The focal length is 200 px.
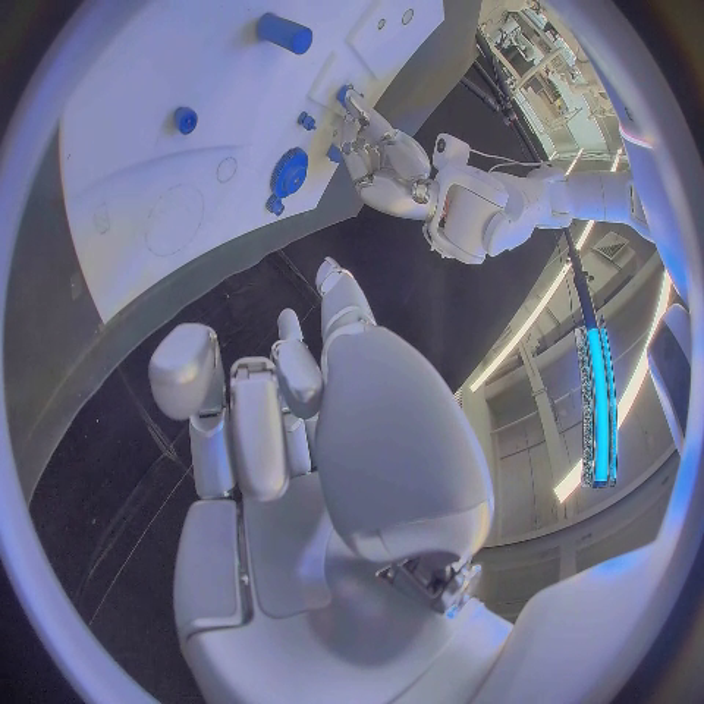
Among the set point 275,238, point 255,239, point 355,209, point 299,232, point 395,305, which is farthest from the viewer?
point 395,305

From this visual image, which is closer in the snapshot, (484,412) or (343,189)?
(343,189)

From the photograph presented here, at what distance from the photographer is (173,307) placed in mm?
200

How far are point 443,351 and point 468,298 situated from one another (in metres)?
0.301

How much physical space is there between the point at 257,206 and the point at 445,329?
112.4cm

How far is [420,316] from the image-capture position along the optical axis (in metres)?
1.078

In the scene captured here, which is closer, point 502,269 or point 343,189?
point 343,189

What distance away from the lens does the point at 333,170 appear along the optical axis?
0.326 metres

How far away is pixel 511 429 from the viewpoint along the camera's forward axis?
201.1cm

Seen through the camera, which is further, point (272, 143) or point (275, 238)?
point (275, 238)

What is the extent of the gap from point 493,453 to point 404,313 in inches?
86.74

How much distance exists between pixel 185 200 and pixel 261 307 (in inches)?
28.65

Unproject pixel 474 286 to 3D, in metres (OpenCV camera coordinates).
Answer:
(0.741, -0.297, 0.964)

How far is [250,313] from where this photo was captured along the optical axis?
774 mm

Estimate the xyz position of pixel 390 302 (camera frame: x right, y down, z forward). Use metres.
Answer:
(0.256, -0.217, 1.069)

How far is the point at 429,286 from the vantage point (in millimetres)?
1008

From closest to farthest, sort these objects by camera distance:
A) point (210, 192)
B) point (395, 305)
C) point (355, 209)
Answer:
point (210, 192) < point (355, 209) < point (395, 305)

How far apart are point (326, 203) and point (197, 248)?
0.335 meters

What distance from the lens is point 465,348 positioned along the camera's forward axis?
1113mm

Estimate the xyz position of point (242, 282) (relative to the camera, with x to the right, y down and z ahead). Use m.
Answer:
(-0.439, -0.239, 0.763)

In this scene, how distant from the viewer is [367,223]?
0.896m

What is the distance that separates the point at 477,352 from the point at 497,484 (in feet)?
6.003

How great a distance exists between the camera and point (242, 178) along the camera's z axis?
0.166 meters
